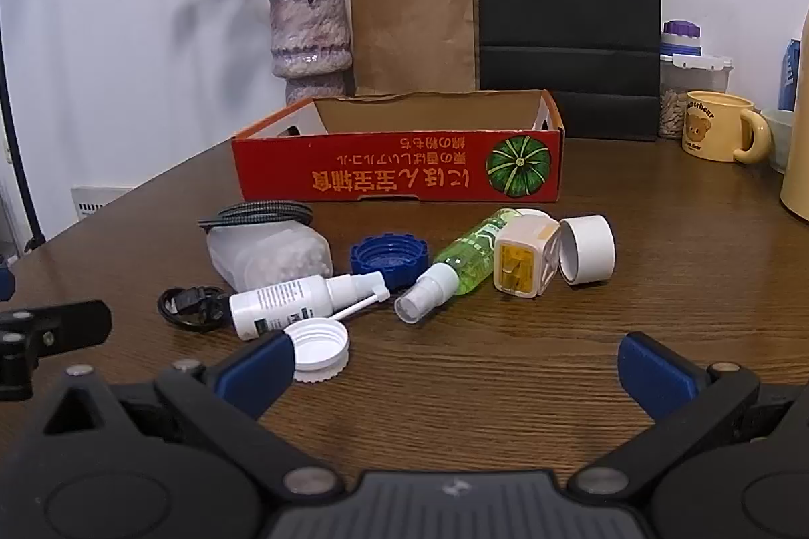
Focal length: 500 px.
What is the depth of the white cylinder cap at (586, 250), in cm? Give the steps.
True size: about 4.4 cm
Edges: (582, 217), (590, 283)
Size in the image = sqrt((590 - 582)^2 + (283 - 217)^2) = 66 px
Distance from the camera = focal length * true size / size in the image = 500 * 4.4 / 66 = 33.3 cm
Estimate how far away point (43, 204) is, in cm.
119.3
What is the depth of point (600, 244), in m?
0.310
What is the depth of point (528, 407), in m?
0.231
